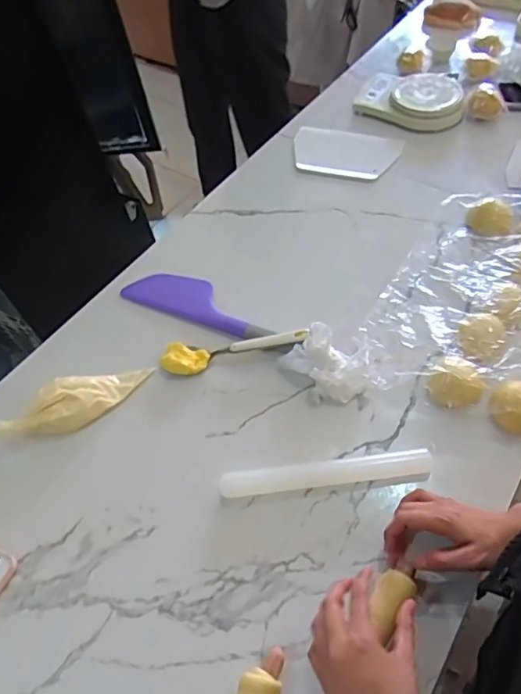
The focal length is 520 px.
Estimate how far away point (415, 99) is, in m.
0.947
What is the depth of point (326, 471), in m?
0.552
